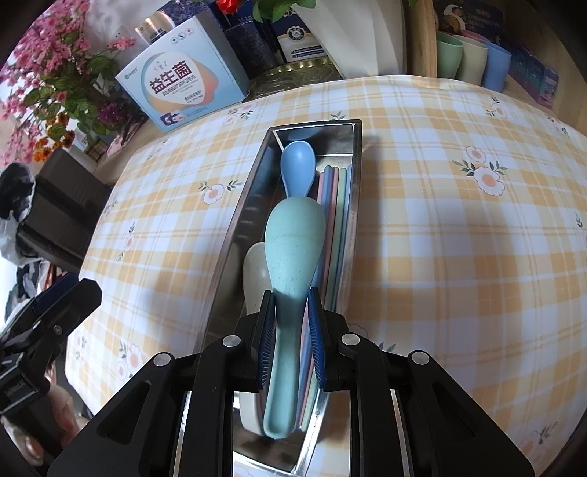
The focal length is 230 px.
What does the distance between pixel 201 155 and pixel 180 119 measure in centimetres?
26.7

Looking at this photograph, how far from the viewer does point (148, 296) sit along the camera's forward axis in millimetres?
224

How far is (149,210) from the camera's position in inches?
11.69

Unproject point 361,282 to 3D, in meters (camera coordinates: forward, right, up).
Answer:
(0.160, 0.053, -0.029)

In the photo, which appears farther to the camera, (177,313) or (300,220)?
(177,313)

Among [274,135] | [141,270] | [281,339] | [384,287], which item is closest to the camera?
[281,339]

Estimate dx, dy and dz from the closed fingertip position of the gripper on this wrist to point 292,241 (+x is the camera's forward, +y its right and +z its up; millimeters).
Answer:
(-5, 0, 38)

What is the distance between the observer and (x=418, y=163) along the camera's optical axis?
0.615ft

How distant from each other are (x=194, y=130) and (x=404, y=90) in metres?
0.367

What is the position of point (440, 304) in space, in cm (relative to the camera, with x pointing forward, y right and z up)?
(13.3, 10.9, -4.4)

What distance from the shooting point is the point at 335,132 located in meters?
0.197

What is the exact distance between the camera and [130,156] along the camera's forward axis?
1.792 feet

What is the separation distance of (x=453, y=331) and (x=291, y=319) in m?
0.118

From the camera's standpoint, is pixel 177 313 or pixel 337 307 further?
pixel 177 313

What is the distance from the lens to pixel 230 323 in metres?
0.162

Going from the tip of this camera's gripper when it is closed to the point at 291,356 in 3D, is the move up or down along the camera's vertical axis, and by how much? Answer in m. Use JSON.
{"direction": "down", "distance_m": 0.022}

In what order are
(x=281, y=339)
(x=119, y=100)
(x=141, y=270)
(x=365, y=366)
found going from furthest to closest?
(x=119, y=100) → (x=141, y=270) → (x=281, y=339) → (x=365, y=366)

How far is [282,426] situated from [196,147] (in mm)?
380

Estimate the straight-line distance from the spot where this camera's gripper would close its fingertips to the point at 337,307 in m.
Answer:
0.027

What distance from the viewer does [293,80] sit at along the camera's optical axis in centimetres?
39.1

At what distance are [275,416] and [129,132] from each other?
97.3 cm

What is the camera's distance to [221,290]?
0.507 ft

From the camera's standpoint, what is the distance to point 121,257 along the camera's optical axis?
278mm

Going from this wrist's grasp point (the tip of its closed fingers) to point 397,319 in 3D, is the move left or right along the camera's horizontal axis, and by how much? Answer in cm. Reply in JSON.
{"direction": "right", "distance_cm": 7.5}

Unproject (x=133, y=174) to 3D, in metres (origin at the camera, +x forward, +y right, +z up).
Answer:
(0.392, -0.341, 0.151)

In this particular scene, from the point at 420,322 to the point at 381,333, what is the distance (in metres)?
0.029

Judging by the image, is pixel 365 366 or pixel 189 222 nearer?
pixel 365 366
